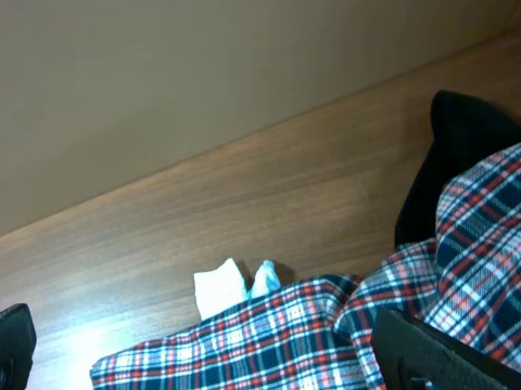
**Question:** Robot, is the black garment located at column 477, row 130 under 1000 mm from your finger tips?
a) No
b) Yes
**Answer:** b

